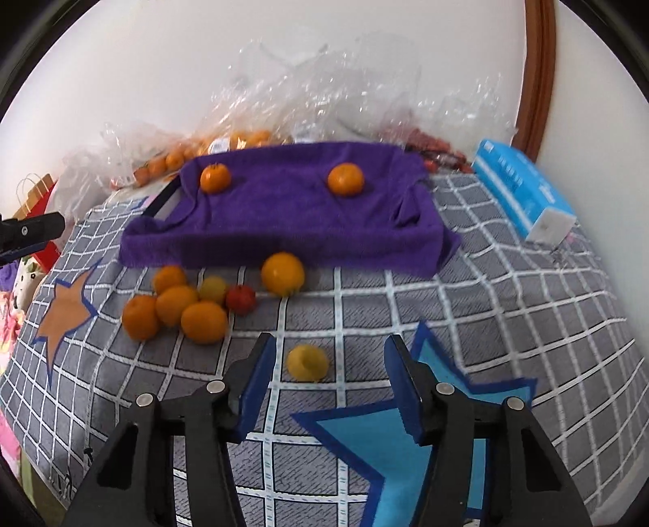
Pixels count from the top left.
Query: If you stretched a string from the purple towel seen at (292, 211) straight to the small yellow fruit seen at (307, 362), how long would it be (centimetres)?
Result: 17.3cm
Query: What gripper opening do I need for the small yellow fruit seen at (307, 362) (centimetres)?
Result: 2.9cm
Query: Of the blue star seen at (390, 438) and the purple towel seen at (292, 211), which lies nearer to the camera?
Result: the blue star
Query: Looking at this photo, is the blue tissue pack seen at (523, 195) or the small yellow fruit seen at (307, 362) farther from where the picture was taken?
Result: the blue tissue pack
